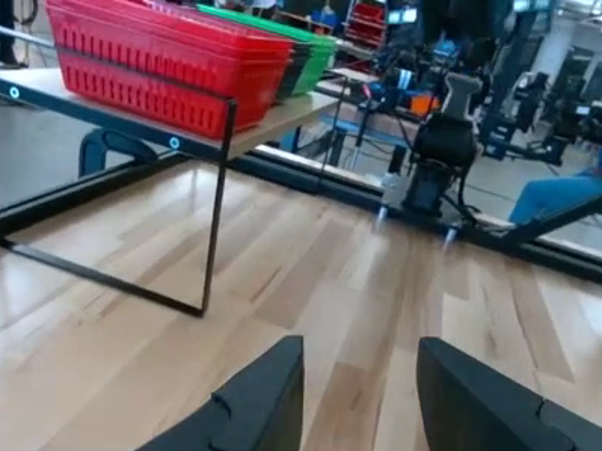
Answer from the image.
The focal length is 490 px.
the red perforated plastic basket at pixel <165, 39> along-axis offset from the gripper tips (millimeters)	247
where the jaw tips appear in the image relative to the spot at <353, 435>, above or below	above
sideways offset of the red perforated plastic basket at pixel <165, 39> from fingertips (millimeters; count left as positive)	114
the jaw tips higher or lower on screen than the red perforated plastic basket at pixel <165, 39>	lower
